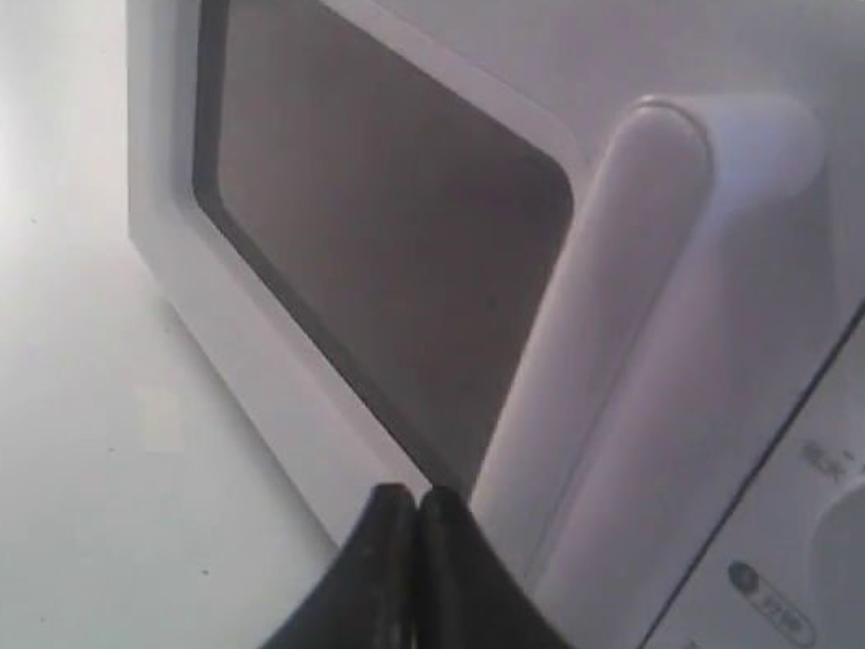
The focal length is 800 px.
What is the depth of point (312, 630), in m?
0.08
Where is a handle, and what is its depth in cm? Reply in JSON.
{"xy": [632, 304], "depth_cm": 13.1}
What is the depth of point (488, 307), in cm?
22.2
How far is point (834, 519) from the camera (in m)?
0.12
